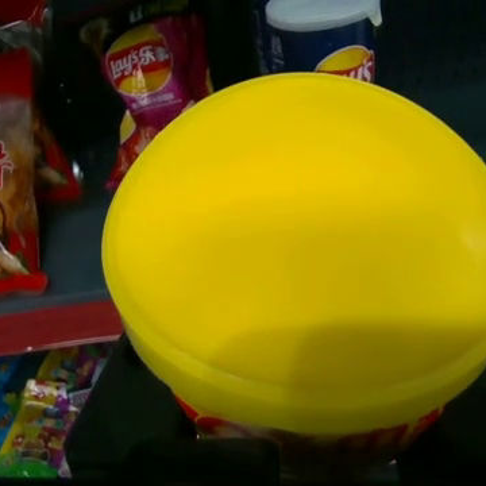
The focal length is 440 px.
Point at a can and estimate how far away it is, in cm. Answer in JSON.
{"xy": [321, 29], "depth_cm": 25.2}
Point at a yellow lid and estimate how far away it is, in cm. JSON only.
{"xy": [282, 245], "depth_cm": 6.8}
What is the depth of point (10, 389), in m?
0.77
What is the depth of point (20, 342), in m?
0.39
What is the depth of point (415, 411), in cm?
6.1
